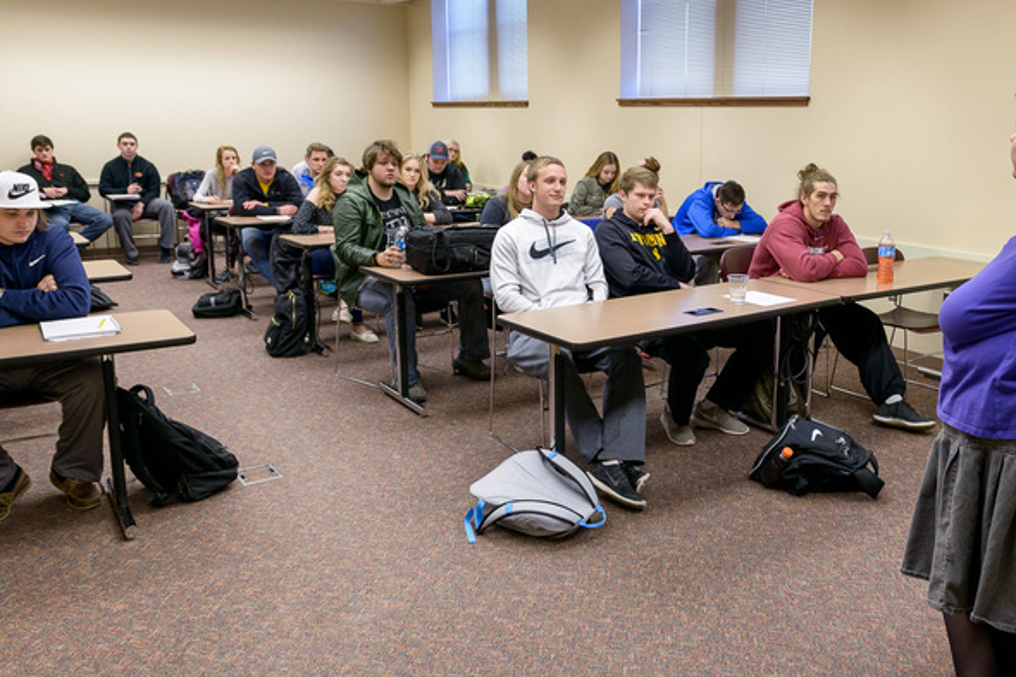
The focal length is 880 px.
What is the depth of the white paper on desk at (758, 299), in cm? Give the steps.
Opposite edges: (729, 295), (795, 299)
Actual size ≈ 30.2 cm
Apparent size = sqrt((795 - 729)^2 + (299 - 295)^2) = 66 px
Distance = focal length * actual size / apparent size = 880 * 30.2 / 66 = 402.7 cm
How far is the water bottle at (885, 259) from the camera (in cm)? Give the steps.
Opposite edges: (888, 231), (884, 286)
Actual size ≈ 27.8 cm
Apparent size = sqrt((888 - 884)^2 + (286 - 231)^2) = 55 px
Distance = focal length * actual size / apparent size = 880 * 27.8 / 55 = 444.8 cm
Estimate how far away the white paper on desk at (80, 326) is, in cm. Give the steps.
Opposite edges: (40, 332), (118, 323)
Actual size ≈ 27.8 cm
Apparent size = sqrt((118 - 40)^2 + (332 - 323)^2) = 79 px
Distance = focal length * actual size / apparent size = 880 * 27.8 / 79 = 309.7 cm
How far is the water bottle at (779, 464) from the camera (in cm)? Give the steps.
Opposite edges: (788, 445), (766, 486)
Actual size ≈ 19.3 cm
Apparent size = sqrt((788 - 766)^2 + (486 - 445)^2) = 47 px
Distance = focal length * actual size / apparent size = 880 * 19.3 / 47 = 361.4 cm
